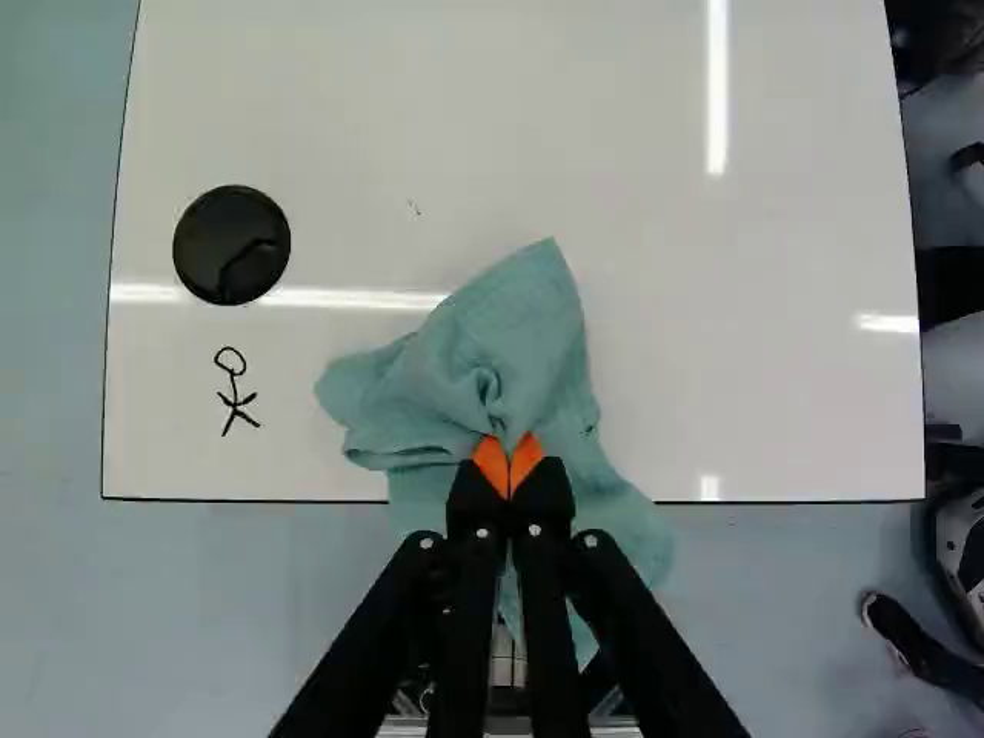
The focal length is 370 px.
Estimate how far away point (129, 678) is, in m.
1.009
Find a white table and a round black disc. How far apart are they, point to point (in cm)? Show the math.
White table: at (615, 154), depth ≈ 27.0 cm
Round black disc: at (229, 248), depth ≈ 27.1 cm
Offset in the image plane ≈ 29.4 cm
Depth offset = 27.1 − 27.0 = 0.1 cm
Distance = √(offset in the image plane² + depth offset²) = √(29.4² + 0.1²) = 29.4 cm
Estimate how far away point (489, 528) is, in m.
0.126
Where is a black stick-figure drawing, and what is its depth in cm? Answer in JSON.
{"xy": [236, 391], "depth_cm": 27.0}
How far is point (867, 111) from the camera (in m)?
0.267
